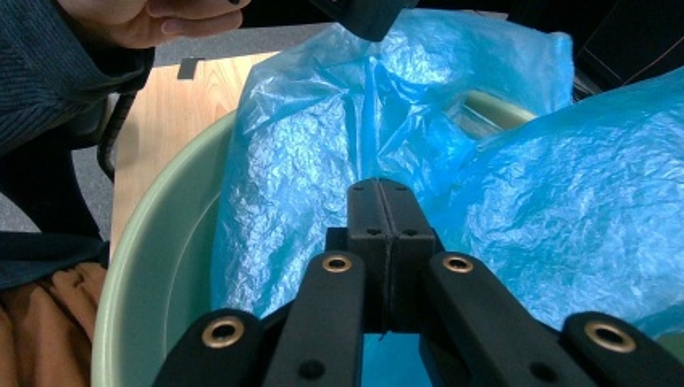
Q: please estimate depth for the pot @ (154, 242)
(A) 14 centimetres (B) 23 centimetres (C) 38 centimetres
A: (A)
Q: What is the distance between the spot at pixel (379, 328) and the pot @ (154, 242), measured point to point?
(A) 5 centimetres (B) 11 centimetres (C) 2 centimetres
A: (B)
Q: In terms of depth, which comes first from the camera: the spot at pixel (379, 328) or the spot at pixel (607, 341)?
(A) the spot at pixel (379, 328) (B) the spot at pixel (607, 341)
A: (B)
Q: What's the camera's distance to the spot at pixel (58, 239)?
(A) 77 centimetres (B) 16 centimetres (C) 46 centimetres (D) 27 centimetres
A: (C)
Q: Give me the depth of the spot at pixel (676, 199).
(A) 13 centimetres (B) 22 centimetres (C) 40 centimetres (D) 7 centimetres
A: (A)
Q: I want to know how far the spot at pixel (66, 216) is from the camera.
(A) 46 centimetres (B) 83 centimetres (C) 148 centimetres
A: (A)
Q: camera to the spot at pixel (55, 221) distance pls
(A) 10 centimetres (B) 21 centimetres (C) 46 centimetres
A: (C)
